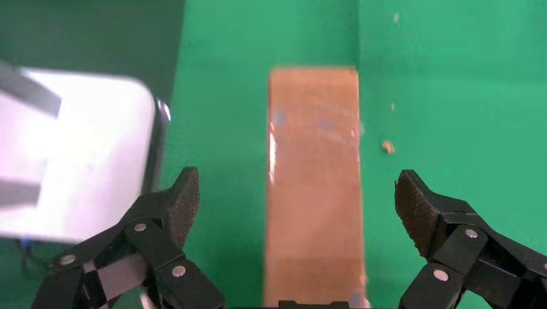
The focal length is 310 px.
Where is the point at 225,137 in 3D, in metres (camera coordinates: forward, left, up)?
(0.414, 0.063, 0.022)

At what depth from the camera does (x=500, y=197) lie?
35.6 centimetres

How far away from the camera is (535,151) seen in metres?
0.364

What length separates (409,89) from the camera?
0.399 meters

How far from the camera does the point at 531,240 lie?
1.123 ft

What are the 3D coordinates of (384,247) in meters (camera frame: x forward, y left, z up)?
(0.359, -0.129, -0.109)

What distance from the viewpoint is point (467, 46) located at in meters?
0.404

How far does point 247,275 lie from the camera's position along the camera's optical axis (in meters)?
0.371

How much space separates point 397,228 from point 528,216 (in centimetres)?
15.0

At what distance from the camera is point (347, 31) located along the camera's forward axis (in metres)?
0.428

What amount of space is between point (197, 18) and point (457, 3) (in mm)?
364

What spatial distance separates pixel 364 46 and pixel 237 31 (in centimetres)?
17.9

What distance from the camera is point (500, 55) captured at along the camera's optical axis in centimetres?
39.6

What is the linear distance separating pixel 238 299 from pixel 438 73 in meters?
0.378

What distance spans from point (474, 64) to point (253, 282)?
0.391m

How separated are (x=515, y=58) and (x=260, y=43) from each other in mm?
332

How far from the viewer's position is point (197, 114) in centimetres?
42.6

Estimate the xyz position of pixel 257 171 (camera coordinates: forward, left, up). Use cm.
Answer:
(39.8, 2.0, -2.2)
